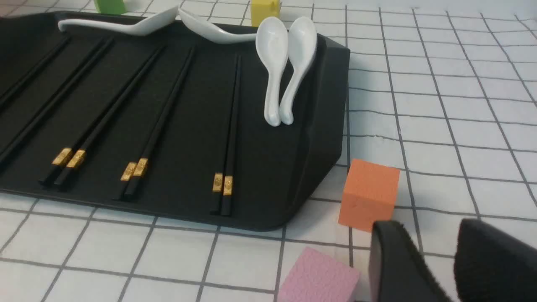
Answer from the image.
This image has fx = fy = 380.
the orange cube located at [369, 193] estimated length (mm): 52
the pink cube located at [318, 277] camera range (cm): 23.3
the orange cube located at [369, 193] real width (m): 0.036
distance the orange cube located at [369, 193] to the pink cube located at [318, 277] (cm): 7.2
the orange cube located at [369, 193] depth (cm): 26.9
